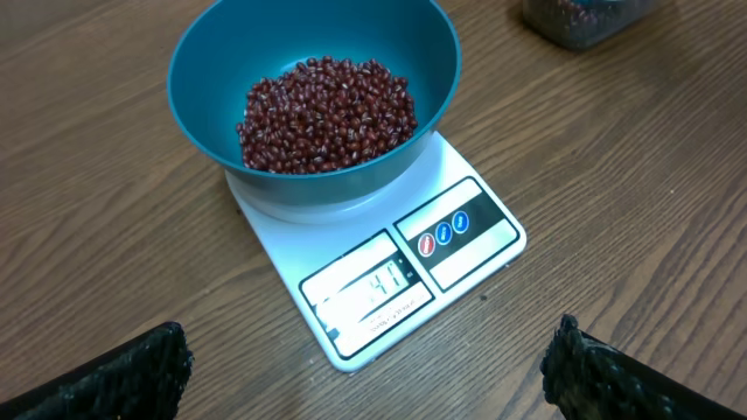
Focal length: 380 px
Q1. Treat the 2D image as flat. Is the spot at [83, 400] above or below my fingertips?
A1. Below.

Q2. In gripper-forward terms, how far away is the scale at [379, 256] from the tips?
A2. Around 13.8cm.

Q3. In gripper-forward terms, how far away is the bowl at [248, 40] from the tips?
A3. Around 21.9cm.

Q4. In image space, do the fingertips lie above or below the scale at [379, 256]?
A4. Below.

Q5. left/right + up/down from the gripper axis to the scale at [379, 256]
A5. 0.4cm to the right / 6.2cm down.

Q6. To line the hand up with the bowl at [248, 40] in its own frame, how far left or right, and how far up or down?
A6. 8.9cm to the left / 6.4cm up.

